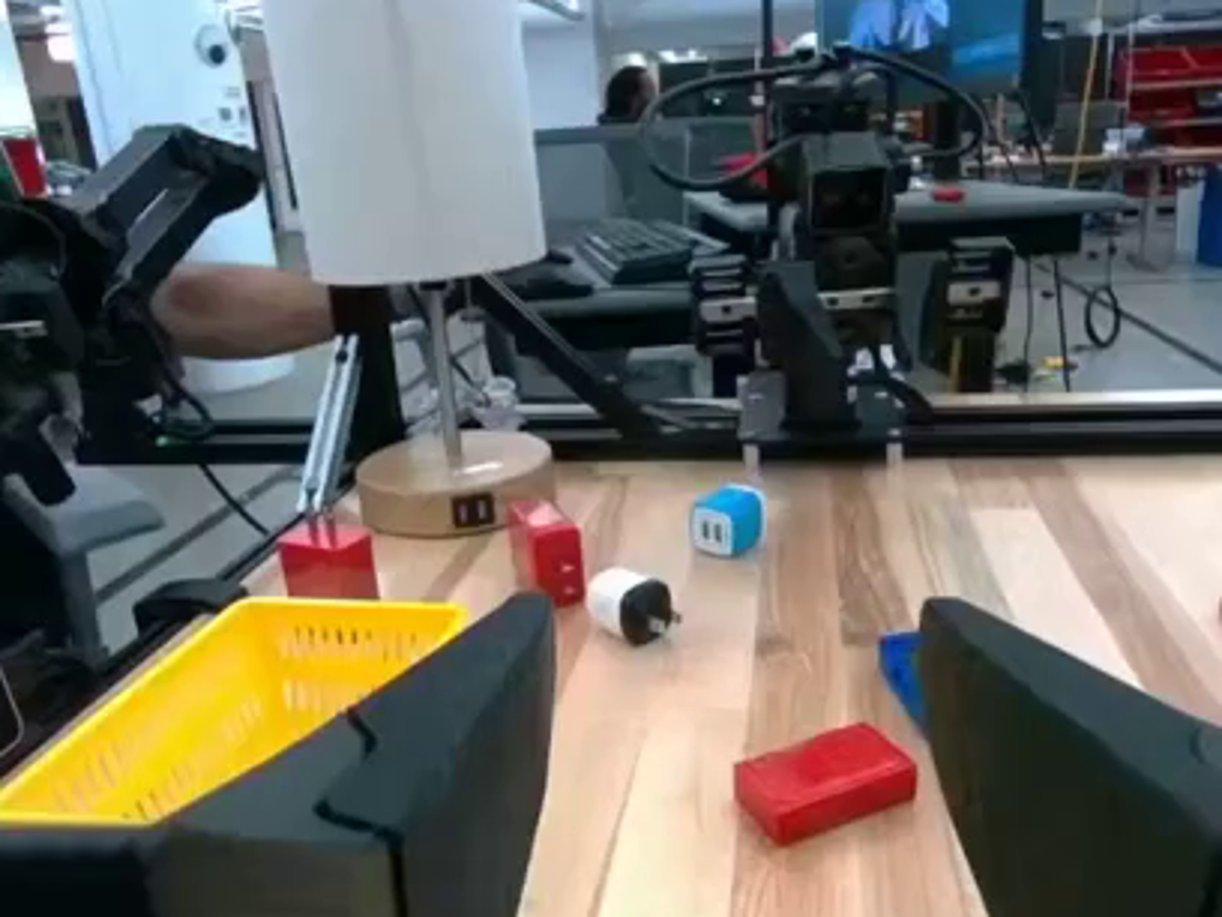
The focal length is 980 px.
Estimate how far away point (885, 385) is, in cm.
76.7
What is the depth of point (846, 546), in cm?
60.2
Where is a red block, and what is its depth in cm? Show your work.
Position in the image: (837, 777)
Edge pixels: (748, 809), (903, 755)
Apparent span = √((903 - 748)² + (809 - 755)²) = 164 px
True span ≈ 6.4 cm
Depth = focal length × true span / apparent span = 980 × 6.4 / 164 = 38.2 cm
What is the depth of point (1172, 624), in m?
0.489
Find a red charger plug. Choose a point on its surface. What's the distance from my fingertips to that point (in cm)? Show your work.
Where the fingertips would meet: at (740, 637), depth ≈ 10.9 cm
Red charger plug: at (324, 549), depth ≈ 50.8 cm
Ahead = object depth - fingertip depth = 50.8 - 10.9 = 39.9 cm
Right of the fingertips ≈ -17.8 cm
Down from the fingertips ≈ 2.2 cm
Distance = √(ahead² + right² + down²) = √(39.9² + (-17.8)² + 2.2²) = 43.7 cm
